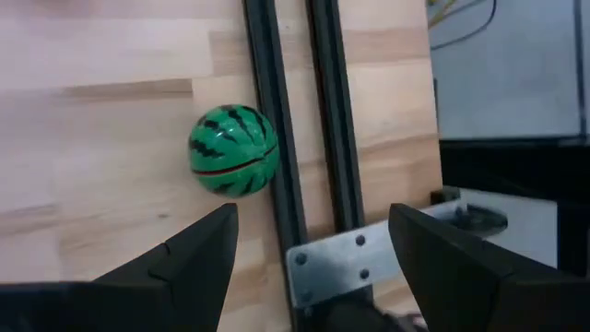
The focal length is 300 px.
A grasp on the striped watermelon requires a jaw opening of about 5.6 centimeters.
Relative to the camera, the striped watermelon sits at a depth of 18.4 centimeters.
